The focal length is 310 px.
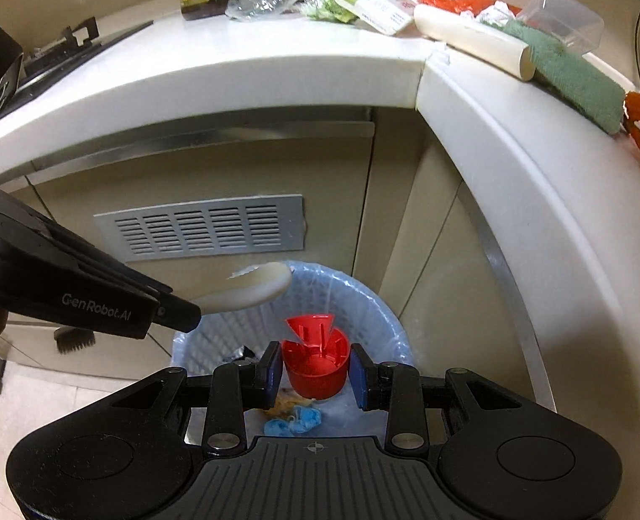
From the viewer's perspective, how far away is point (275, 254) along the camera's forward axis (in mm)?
351

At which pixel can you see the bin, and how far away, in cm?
(382, 316), 32.8 cm

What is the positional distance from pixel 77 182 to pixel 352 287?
12.47 inches

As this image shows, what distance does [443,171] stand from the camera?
8.68 inches

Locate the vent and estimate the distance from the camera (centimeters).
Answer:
(207, 229), 31.1 centimeters

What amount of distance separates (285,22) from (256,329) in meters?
0.37

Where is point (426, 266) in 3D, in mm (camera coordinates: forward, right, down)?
(265, 93, 5)

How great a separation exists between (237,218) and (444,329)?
0.21 metres

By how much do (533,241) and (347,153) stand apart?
0.615 ft

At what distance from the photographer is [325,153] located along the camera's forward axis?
253 mm

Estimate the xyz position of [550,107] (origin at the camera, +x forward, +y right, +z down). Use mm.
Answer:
(151, 155, -104)

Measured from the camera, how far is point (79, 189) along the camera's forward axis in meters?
0.25

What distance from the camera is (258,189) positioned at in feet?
0.91

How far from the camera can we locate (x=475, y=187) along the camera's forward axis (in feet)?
0.45

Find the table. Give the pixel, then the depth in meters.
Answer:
(274, 72), 0.174 meters

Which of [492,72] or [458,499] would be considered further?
[492,72]

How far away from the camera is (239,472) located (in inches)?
1.78

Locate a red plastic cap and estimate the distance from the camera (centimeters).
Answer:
[316, 363], 14.0 centimeters

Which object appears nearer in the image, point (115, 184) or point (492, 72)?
point (492, 72)

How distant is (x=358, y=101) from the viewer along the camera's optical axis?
19.4 centimetres

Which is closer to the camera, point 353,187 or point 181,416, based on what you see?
point 181,416
